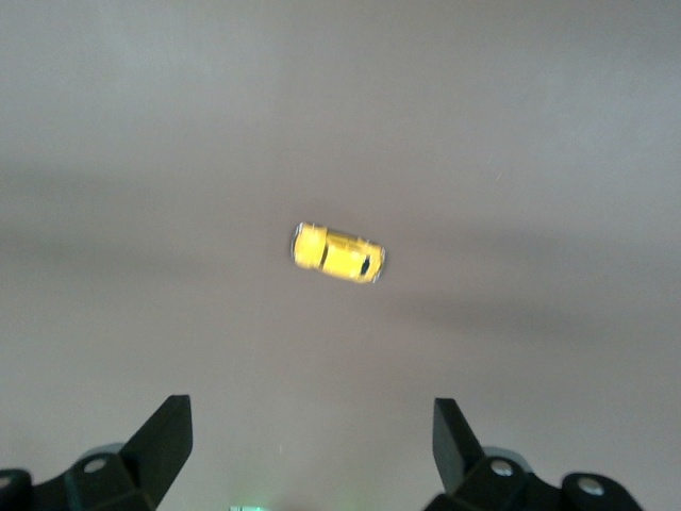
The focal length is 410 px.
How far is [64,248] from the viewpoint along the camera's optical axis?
1.690 feet

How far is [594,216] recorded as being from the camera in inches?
18.94

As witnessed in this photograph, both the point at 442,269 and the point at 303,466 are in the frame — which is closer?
the point at 442,269

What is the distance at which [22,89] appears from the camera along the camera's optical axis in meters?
0.46

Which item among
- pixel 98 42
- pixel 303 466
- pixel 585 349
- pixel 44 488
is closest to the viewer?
pixel 44 488

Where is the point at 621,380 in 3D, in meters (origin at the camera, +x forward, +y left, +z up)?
(0.540, -0.369, -0.164)

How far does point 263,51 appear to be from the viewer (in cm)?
44.2

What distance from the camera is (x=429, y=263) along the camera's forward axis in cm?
50.6

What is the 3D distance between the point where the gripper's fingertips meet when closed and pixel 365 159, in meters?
0.35

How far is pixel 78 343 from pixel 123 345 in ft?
0.21

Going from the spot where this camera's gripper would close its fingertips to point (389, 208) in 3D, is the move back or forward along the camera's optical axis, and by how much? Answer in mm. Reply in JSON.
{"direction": "forward", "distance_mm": 324}

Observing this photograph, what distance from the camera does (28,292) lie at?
21.05 inches

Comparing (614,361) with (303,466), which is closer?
(614,361)

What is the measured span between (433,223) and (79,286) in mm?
459

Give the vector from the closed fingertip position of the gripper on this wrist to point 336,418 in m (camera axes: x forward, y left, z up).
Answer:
(0.411, -0.002, -0.166)

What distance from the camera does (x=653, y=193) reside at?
1.546 ft

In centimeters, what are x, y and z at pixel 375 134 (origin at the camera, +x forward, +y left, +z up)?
(46.4, -3.6, 13.8)

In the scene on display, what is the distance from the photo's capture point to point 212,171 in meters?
0.48

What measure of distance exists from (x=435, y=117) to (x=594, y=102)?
0.17 m

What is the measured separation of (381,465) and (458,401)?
15.0 cm

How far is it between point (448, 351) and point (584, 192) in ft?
0.83

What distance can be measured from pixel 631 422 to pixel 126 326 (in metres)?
0.70

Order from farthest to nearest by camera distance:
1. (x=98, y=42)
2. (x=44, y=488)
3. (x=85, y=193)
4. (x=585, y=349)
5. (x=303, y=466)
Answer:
1. (x=303, y=466)
2. (x=585, y=349)
3. (x=85, y=193)
4. (x=98, y=42)
5. (x=44, y=488)

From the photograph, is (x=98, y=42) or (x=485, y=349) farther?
(x=485, y=349)

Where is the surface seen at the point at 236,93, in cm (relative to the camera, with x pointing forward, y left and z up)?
(45.6, 11.8, 18.2)

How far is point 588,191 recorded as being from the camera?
0.47 m

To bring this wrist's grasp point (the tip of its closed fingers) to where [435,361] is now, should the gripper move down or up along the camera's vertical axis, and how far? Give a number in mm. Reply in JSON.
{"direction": "down", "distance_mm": 78}
